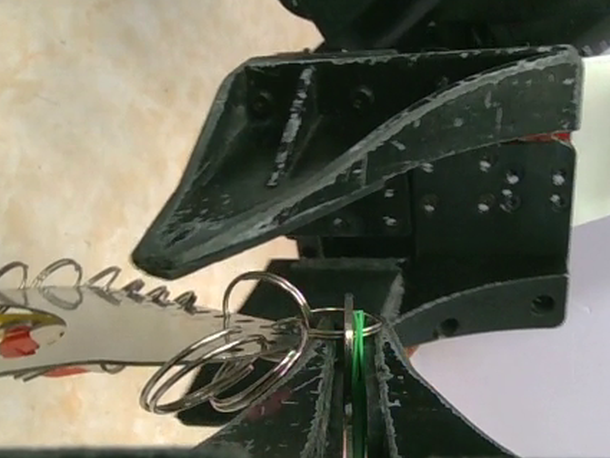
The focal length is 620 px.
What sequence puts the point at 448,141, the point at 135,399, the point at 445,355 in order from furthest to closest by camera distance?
the point at 445,355, the point at 135,399, the point at 448,141

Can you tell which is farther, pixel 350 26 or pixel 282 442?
pixel 350 26

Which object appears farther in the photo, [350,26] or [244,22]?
[244,22]

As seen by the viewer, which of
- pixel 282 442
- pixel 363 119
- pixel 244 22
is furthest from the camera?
pixel 244 22

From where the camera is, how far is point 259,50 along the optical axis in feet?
2.21

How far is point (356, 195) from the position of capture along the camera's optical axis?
0.15 m

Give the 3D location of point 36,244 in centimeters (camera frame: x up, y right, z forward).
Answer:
(-1.1, -18.3, 44.8)

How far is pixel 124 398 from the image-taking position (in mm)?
498

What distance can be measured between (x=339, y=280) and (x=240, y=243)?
0.190 ft

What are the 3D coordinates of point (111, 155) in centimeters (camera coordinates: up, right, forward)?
(5.7, -14.9, 50.5)

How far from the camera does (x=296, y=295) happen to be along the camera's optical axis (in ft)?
0.58

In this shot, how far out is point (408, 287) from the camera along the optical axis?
18.9 centimetres

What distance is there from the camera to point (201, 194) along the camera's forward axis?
0.516ft

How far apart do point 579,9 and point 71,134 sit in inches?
14.60

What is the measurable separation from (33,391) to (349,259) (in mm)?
320

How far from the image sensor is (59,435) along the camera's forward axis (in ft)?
1.48

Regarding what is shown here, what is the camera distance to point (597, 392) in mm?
781

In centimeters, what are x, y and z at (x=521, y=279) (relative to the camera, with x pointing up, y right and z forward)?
(-1.6, 6.8, 18.7)

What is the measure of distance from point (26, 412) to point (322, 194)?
14.38 inches

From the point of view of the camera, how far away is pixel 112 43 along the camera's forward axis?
516mm

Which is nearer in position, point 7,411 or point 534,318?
point 534,318

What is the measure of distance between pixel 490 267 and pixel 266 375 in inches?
3.27

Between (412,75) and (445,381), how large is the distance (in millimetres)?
796
